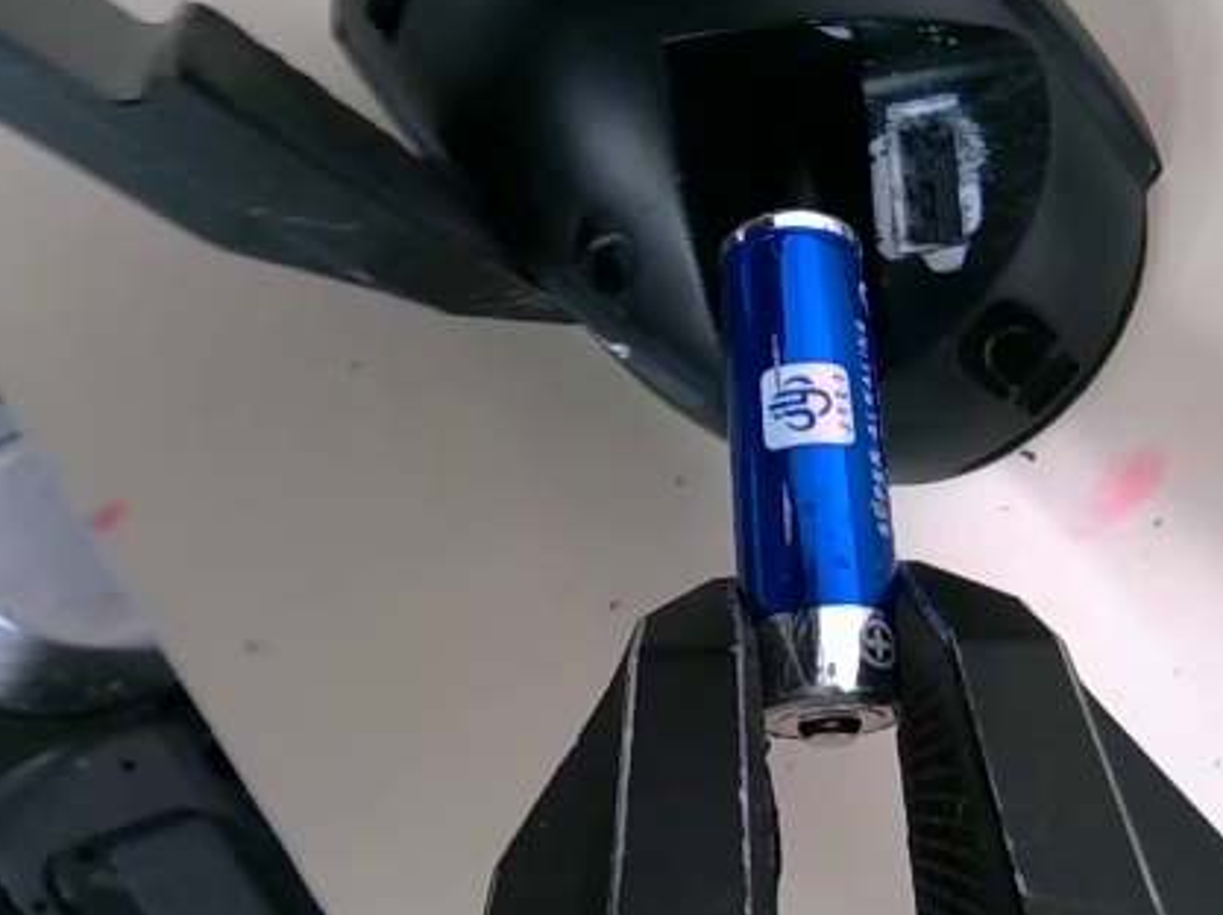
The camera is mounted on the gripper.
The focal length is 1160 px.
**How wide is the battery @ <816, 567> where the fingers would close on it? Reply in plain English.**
Width-wise, the battery @ <816, 567> comes in at 1.3 cm.

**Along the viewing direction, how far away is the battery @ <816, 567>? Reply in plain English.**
The battery @ <816, 567> appears at a camera distance of 9.5 cm.

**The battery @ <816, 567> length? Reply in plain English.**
Measured along its longest side, the battery @ <816, 567> is about 4.8 cm.

